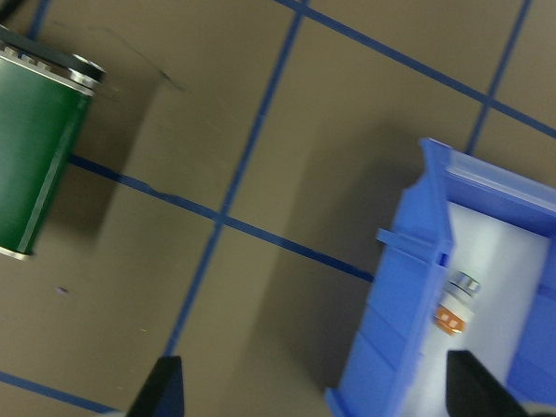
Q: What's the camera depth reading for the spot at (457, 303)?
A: 47.5 cm
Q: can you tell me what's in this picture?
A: a blurry close-up of a tan surface with blue grid lines, with a green cylinder-like object with dark and silver trim on the left and a blue bin holding a small silver and orange item on the right.
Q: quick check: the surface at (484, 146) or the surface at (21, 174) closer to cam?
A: The surface at (21, 174)
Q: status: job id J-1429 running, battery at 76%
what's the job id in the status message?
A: the job id is J-1429.
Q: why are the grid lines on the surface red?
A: they're not red, they're blue
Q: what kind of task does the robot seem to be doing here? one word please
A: sorting
